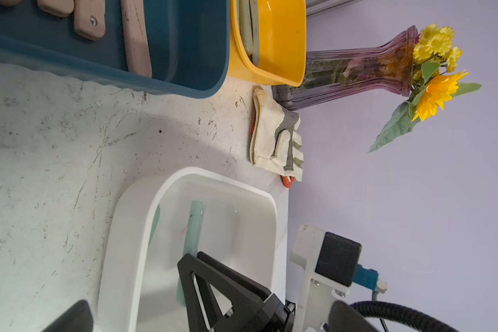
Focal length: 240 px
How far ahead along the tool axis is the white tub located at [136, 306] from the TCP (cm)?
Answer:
4.4 cm
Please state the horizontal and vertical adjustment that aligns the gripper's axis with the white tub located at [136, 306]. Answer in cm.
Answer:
5.3 cm to the left, then 5.6 cm down
